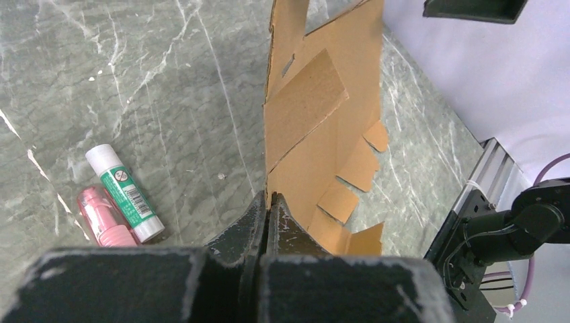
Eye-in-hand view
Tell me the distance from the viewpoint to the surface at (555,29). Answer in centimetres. Approximately 46.6 centimetres.
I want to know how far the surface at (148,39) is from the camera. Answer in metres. About 0.304 metres.
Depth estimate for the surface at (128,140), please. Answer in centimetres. About 25.3 centimetres.
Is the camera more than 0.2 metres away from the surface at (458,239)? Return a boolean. True
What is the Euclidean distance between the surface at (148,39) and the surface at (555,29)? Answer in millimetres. Close to 611 millimetres.
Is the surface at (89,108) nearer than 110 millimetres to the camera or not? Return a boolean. False
